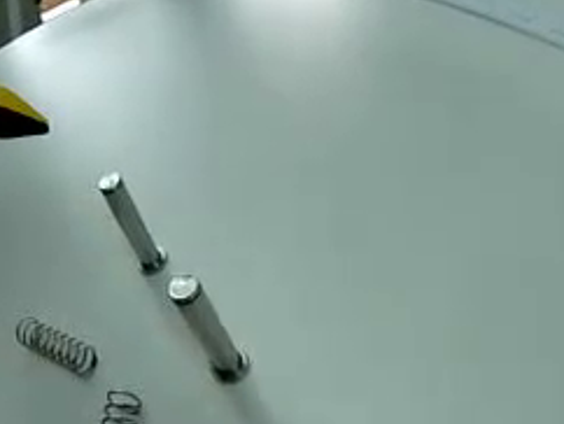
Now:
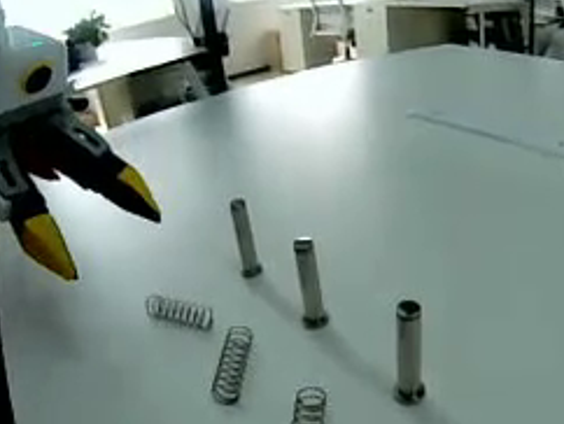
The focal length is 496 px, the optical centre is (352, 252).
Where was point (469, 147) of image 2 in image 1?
[468, 39]
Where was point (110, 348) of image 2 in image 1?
out of view
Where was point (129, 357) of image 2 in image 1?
[4, 408]
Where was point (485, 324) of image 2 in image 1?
[476, 380]
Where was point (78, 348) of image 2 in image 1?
out of view
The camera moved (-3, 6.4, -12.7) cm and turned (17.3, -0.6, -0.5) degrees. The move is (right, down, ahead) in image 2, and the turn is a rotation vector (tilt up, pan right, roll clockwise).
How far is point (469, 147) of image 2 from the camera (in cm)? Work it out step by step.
In image 1: (468, 39)
Lens distortion: too large to triangulate
Estimated depth ≈ 56.4 cm
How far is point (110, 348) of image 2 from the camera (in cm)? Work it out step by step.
In image 1: out of view, so can't triangulate
Estimated depth ≈ 30.0 cm
